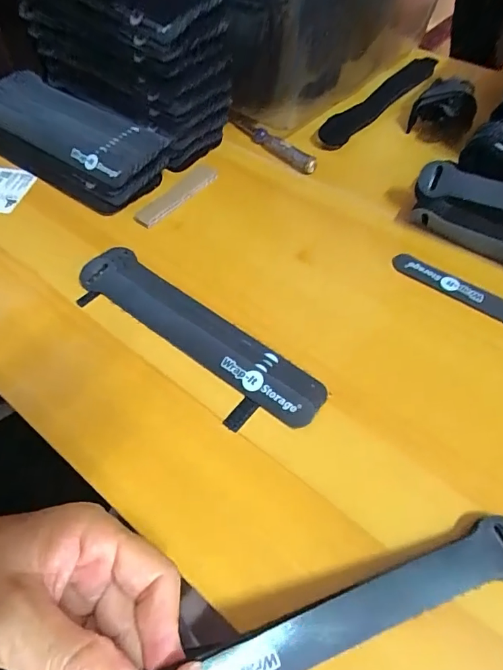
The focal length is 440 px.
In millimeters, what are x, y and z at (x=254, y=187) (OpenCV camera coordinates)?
(3, -132, 395)

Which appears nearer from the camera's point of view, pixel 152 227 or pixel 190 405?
pixel 190 405

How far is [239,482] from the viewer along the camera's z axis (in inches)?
9.65

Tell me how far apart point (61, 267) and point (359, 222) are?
0.24 m

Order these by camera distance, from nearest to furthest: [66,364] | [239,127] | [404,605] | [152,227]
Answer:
1. [404,605]
2. [66,364]
3. [152,227]
4. [239,127]

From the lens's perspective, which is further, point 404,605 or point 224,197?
point 224,197

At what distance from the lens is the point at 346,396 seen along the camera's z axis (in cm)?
27.5

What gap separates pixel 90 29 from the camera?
0.39 metres

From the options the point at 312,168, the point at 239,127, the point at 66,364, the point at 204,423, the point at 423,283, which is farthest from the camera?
the point at 239,127

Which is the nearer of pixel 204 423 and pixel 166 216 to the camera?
pixel 204 423

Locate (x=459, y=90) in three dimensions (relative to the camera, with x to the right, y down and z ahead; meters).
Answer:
(0.193, -0.227, 0.409)

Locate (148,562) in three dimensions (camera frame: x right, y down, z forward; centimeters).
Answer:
(-4.4, 9.6, 18.6)

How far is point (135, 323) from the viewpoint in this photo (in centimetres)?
30.9

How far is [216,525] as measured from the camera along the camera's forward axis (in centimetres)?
23.2

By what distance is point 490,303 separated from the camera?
31.5 centimetres

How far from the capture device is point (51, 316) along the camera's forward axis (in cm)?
31.4

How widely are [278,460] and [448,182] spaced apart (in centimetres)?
24.8

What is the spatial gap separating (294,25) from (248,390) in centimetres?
36.4

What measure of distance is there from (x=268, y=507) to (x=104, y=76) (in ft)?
1.36

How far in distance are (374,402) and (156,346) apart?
14.6 cm

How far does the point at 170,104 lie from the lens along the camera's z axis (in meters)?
0.40

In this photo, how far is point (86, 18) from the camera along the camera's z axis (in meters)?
0.39

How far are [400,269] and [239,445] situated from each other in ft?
0.60
